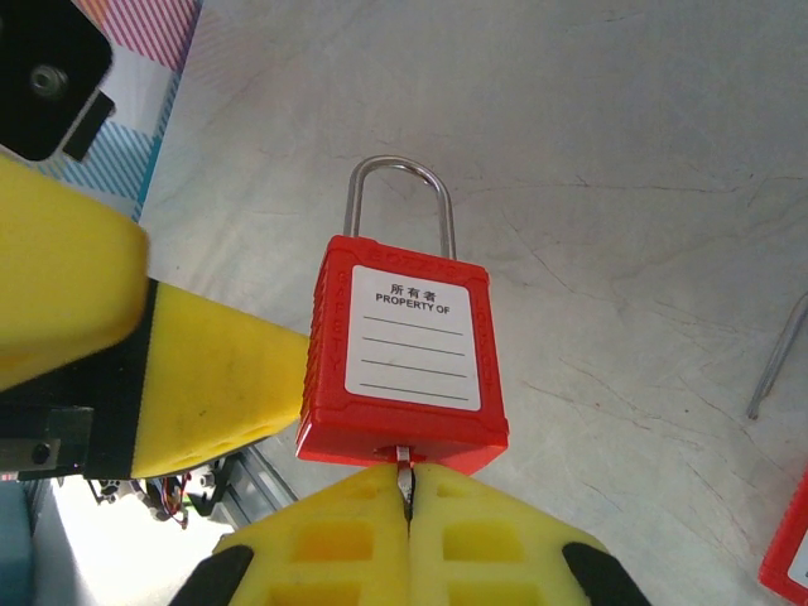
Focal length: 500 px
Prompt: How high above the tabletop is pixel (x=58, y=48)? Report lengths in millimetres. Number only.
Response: 196

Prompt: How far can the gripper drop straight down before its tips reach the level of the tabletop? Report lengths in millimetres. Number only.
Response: 149

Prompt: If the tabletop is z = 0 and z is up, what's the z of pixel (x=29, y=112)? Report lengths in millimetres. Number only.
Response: 199

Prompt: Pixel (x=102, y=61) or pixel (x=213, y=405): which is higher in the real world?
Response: pixel (x=102, y=61)

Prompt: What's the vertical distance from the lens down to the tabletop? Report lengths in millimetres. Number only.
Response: 223

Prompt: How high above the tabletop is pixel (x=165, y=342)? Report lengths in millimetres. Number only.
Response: 161

